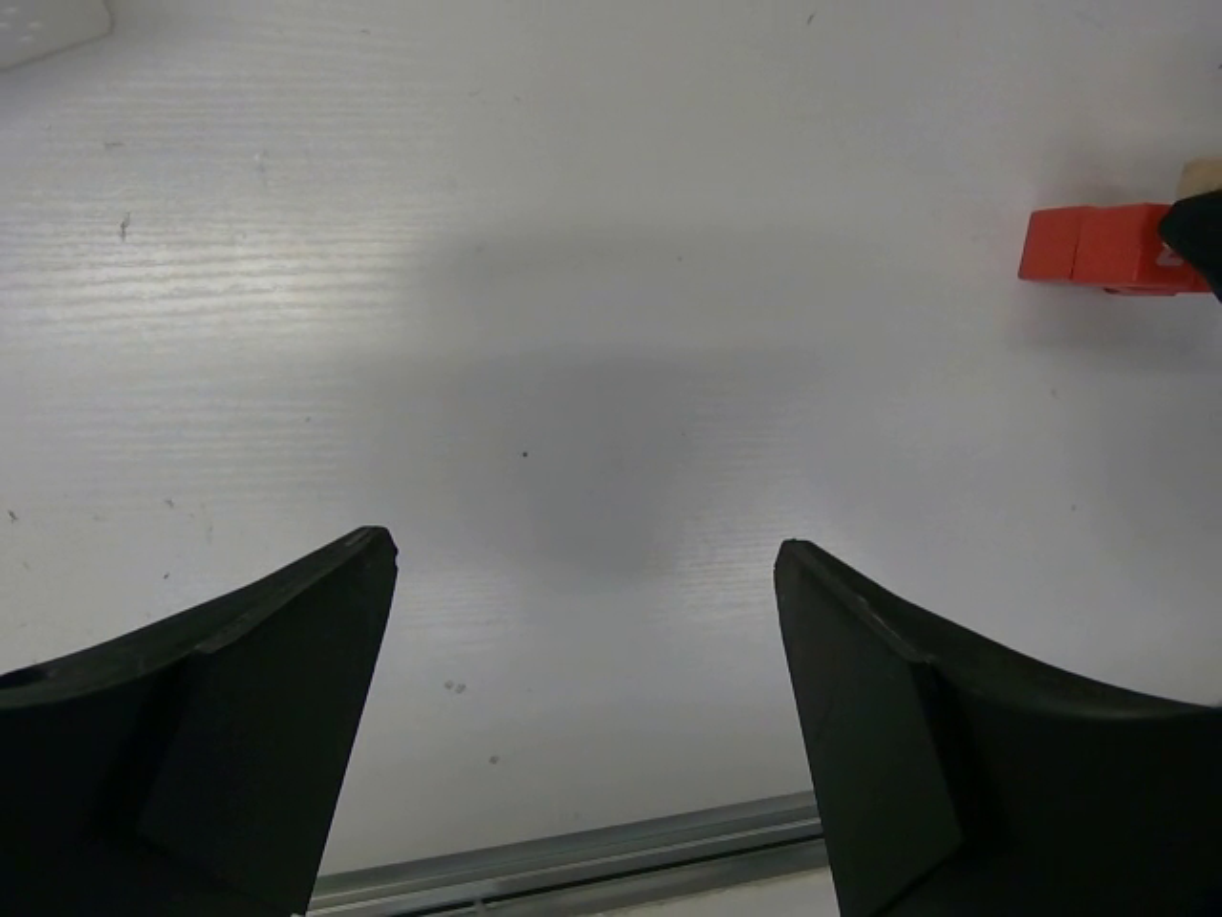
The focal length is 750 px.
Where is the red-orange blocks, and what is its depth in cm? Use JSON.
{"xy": [1093, 247], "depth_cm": 29.8}
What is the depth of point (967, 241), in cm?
32.4
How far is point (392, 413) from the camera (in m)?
0.284
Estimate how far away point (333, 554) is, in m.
0.126
